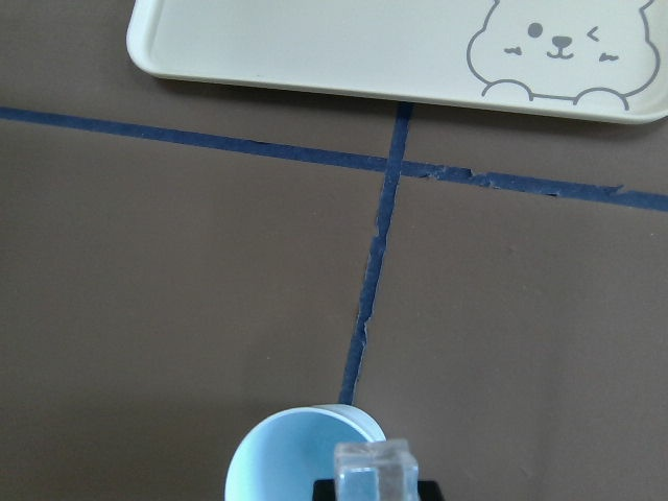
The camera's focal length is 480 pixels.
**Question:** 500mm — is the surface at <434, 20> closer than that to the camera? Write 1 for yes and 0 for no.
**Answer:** 1

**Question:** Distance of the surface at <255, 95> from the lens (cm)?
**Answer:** Around 34cm

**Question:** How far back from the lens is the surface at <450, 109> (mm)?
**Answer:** Around 312mm

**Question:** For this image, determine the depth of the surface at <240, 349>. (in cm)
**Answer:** Around 31cm

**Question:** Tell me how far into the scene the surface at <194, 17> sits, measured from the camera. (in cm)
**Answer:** Around 36cm

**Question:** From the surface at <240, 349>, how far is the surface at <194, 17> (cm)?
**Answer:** Around 25cm

